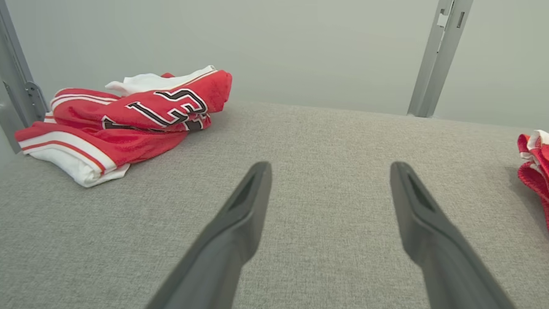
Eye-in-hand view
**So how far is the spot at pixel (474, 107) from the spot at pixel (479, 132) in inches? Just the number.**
15.4

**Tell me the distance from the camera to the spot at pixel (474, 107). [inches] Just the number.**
28.8

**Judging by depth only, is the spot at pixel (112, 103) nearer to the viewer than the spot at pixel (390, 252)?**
No.

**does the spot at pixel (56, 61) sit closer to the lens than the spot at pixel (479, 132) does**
No.

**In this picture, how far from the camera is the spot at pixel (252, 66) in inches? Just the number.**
29.5

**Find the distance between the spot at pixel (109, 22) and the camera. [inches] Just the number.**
28.8

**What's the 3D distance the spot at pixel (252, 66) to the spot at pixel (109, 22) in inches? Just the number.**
13.2

